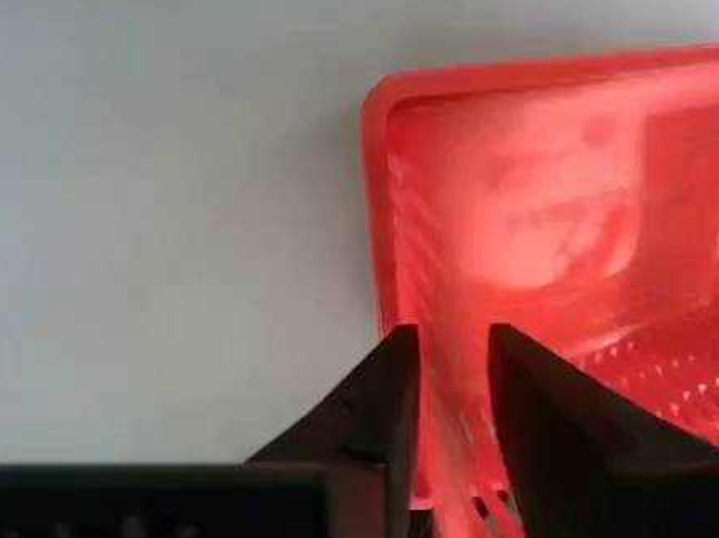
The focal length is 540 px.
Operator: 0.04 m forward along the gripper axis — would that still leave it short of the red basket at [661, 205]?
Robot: Yes.
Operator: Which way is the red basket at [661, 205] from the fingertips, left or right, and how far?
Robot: Right by 7.0 cm.
